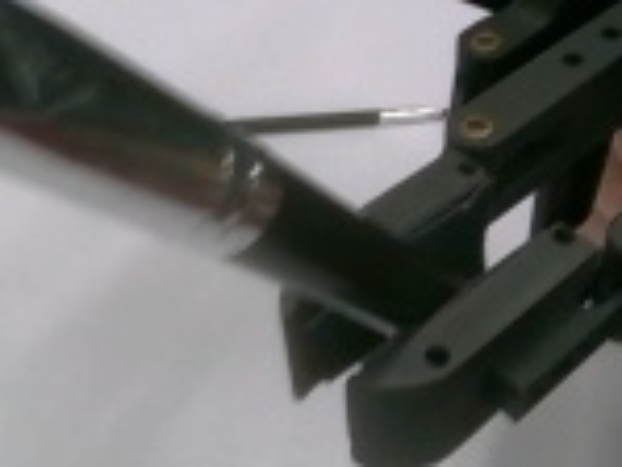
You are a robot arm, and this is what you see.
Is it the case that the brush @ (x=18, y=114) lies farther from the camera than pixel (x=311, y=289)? No.
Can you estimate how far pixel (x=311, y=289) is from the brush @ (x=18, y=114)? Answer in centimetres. 5.2
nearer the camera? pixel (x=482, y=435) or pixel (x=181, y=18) pixel (x=482, y=435)
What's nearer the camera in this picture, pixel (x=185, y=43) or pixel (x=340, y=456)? pixel (x=340, y=456)
